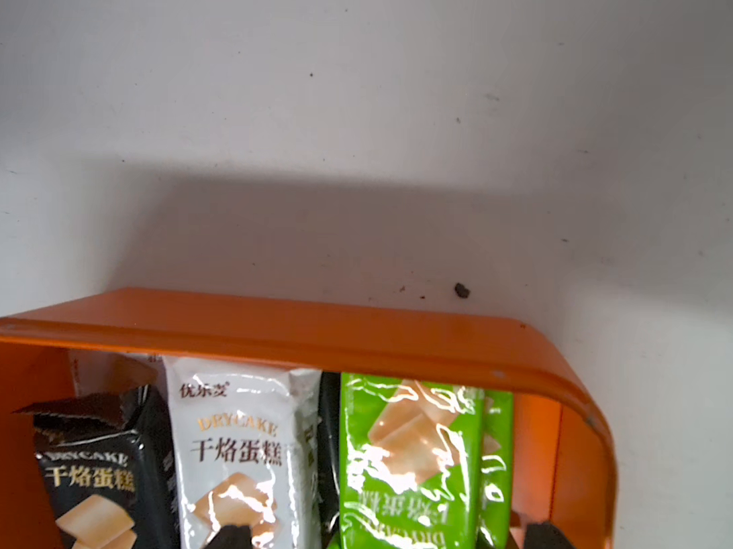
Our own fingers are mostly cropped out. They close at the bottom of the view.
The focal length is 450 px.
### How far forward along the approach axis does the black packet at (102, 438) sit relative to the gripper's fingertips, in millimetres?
approx. 44 millimetres

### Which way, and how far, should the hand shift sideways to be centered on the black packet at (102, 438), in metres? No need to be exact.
left: 0.09 metres

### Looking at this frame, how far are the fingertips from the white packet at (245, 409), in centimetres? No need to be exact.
approx. 6 centimetres

